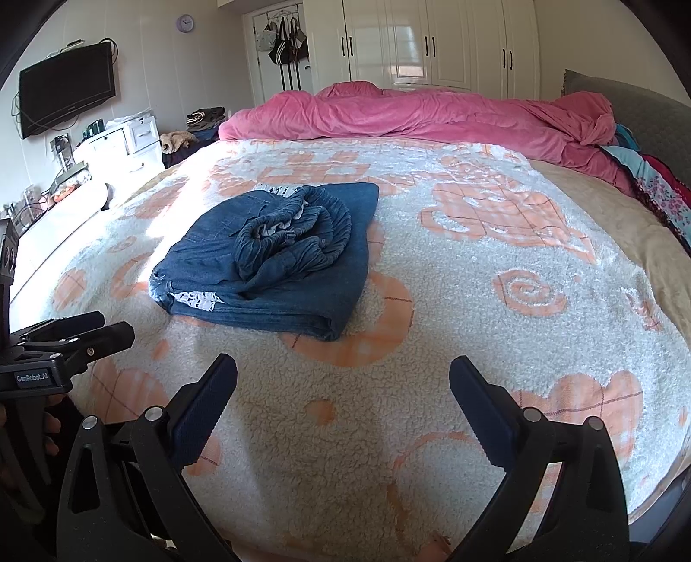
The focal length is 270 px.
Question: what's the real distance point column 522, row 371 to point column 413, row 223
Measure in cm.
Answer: 20.2

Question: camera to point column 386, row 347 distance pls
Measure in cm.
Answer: 16.8

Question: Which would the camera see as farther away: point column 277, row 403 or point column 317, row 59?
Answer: point column 317, row 59

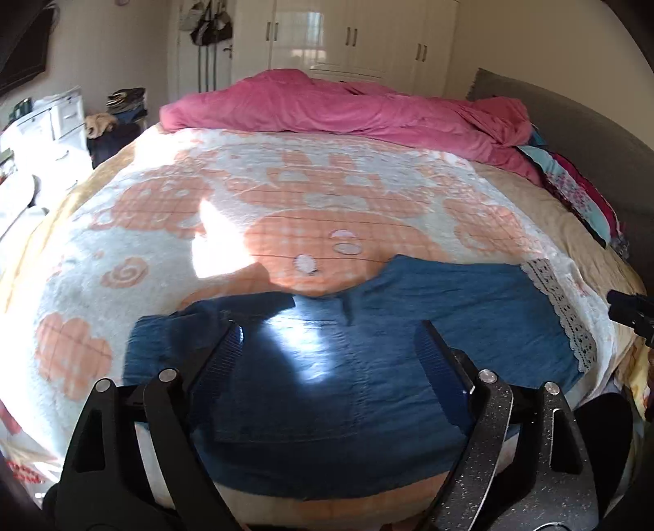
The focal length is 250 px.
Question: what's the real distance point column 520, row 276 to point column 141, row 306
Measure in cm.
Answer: 49.0

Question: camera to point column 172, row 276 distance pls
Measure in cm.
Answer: 24.8

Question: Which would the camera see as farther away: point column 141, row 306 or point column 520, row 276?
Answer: point column 520, row 276

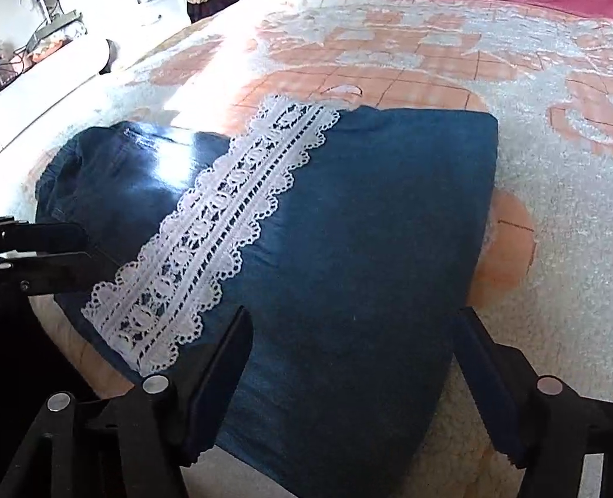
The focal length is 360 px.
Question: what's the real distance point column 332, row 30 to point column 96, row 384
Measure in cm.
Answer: 54.3

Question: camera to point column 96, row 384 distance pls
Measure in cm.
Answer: 19.5

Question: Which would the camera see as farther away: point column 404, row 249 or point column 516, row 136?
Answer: point column 516, row 136

